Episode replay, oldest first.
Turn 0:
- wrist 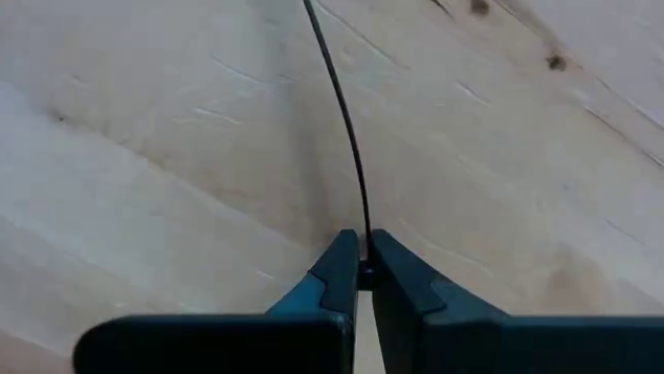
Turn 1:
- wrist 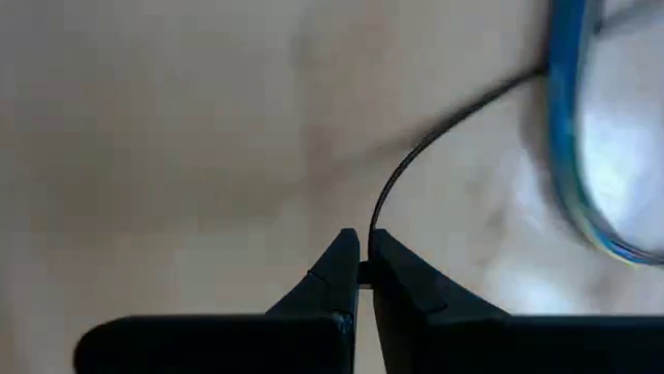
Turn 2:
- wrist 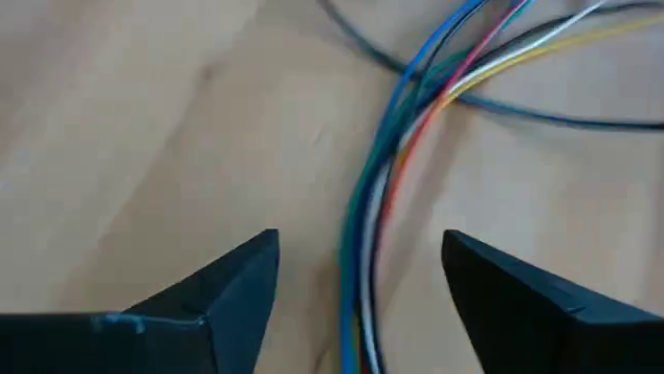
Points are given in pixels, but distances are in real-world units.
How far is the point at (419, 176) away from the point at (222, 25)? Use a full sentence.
The Euclidean distance from the point at (419, 176) to the point at (222, 25) measures 97 millimetres.

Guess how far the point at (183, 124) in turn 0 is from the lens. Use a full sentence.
The point at (183, 124) in turn 0 has a depth from the camera of 94 millimetres.

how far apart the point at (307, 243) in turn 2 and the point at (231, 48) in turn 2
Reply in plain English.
Straight-line distance, the point at (307, 243) in turn 2 to the point at (231, 48) in turn 2: 81 millimetres.

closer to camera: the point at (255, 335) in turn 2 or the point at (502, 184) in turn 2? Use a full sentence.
Comparing the point at (255, 335) in turn 2 and the point at (502, 184) in turn 2, the smaller distance from the camera belongs to the point at (255, 335) in turn 2.

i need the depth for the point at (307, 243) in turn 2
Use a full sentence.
The range from the camera to the point at (307, 243) in turn 2 is 112 millimetres.

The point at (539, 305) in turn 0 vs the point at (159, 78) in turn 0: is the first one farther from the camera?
Yes

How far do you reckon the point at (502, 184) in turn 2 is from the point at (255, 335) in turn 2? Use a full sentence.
From the point at (502, 184) in turn 2 to the point at (255, 335) in turn 2 it is 99 millimetres.

